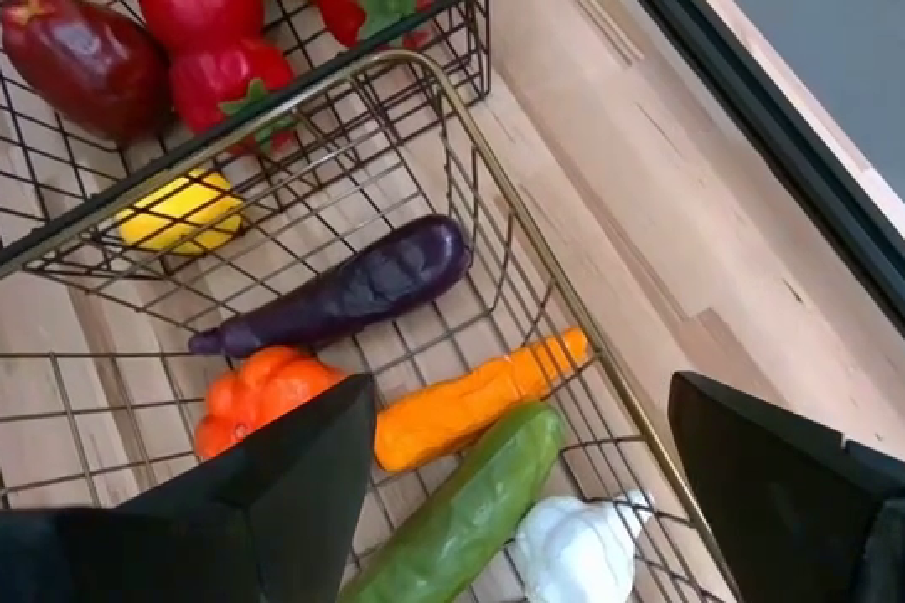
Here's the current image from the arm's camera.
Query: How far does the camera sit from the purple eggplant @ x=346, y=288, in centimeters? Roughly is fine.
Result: 29 cm.
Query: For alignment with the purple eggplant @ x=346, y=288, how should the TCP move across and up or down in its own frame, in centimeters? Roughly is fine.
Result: Left by 8 cm; down by 4 cm.
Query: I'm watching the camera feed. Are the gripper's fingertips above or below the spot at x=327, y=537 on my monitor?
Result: Above.
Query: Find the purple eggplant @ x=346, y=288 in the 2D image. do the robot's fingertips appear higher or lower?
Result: Lower.
